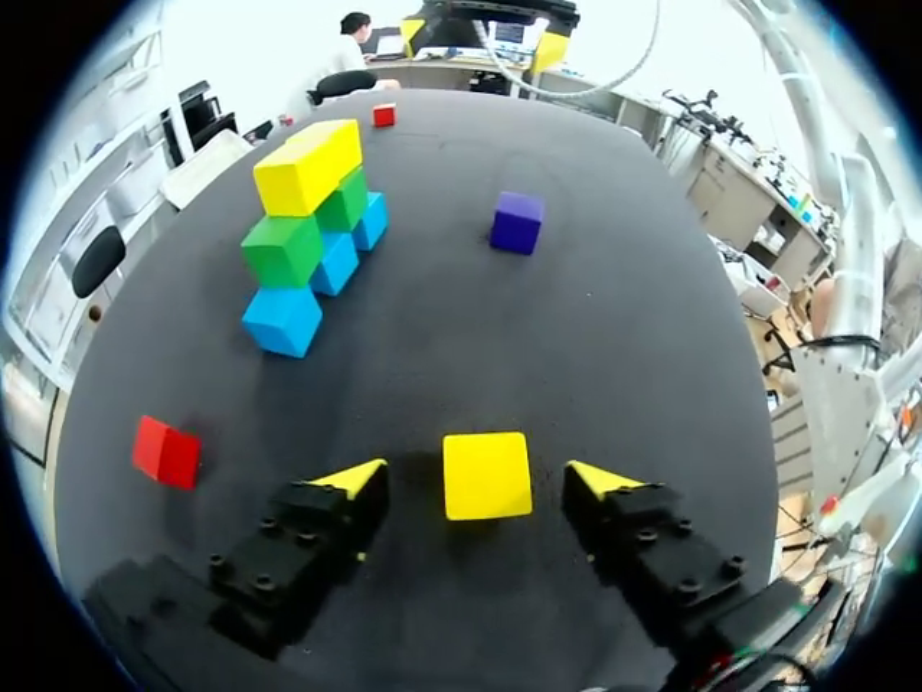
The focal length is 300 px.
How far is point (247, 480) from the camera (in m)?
0.112
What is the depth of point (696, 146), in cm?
130.1
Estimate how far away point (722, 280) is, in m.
0.231
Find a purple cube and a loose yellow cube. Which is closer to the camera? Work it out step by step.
Purple cube: at (517, 219), depth ~ 18.2 cm
Loose yellow cube: at (486, 473), depth ~ 9.8 cm
Comparison: 9.8 < 18.2
Answer: loose yellow cube
